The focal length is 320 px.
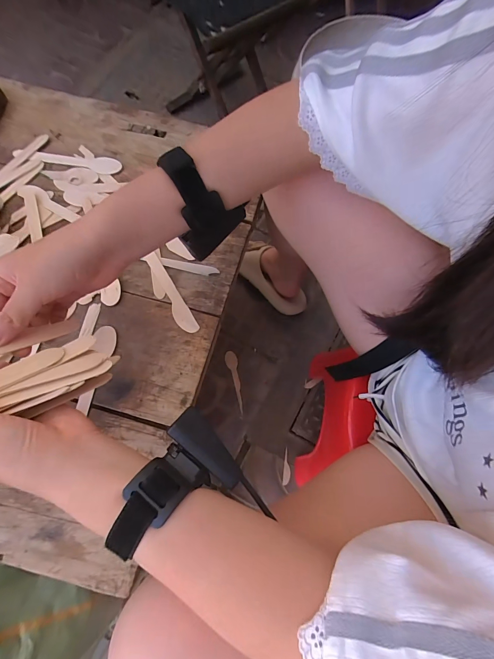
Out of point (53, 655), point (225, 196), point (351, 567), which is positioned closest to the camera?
point (351, 567)

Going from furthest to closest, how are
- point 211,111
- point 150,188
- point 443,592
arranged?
point 211,111 > point 150,188 > point 443,592

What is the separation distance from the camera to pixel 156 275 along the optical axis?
39.4 cm

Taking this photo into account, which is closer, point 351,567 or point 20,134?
point 351,567

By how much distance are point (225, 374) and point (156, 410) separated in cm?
42.3

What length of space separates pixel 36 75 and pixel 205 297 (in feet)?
4.727

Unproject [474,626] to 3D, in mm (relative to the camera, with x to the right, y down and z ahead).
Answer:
(100, 131, 139)

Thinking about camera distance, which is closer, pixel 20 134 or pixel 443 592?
pixel 443 592

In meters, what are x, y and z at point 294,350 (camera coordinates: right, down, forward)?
(0.120, 0.053, 0.794)

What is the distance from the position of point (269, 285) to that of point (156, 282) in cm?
40.2

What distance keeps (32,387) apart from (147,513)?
12.7 cm

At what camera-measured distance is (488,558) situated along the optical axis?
0.495 feet

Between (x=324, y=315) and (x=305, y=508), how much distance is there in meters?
0.554

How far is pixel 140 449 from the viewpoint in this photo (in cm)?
33.7

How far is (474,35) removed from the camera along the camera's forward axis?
0.546ft

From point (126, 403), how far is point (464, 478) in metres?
0.320

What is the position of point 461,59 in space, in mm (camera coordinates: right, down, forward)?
(118, -149, 174)

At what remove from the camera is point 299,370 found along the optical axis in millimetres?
774

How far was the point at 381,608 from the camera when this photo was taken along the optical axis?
170 millimetres

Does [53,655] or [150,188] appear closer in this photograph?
[150,188]

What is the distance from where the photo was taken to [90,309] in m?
0.386

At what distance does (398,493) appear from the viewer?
1.043ft

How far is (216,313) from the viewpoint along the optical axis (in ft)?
1.256
